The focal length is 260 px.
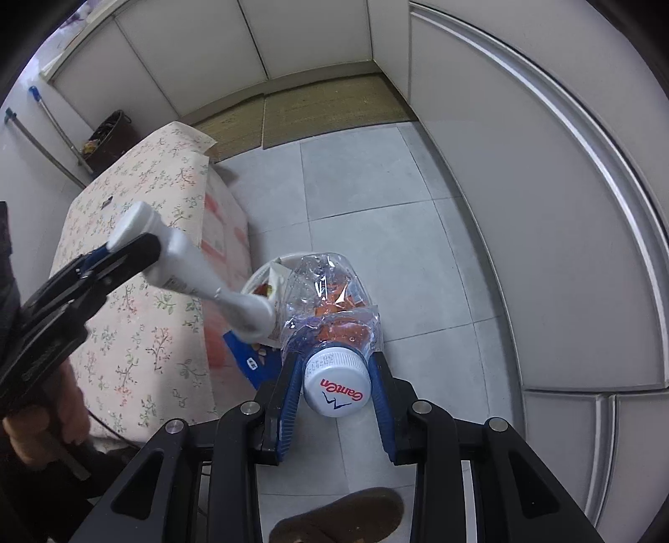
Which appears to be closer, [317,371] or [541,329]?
[317,371]

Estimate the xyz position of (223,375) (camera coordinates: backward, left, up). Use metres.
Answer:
(-0.279, 0.135, -0.098)

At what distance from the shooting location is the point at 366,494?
14.37 inches

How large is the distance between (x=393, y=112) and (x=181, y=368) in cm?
84.1

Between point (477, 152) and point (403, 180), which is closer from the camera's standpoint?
point (477, 152)

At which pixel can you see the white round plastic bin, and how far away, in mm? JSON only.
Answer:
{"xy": [263, 271], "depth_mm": 336}

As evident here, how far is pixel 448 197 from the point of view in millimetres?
534

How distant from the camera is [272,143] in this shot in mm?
667

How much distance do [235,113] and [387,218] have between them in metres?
0.773

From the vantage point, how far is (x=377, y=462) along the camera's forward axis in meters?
0.401

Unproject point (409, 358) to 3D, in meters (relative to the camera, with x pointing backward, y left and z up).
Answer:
(-0.450, -0.136, -0.118)

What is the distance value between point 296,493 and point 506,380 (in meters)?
0.473

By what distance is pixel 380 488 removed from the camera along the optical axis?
0.374 meters

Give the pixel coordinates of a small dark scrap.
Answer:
(106,203)

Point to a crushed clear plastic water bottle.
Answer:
[330, 300]

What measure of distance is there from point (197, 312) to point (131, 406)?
0.166m

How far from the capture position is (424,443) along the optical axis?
0.205 ft

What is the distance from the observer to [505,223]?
1.040 feet

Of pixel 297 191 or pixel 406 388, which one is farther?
pixel 297 191

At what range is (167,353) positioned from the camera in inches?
9.53
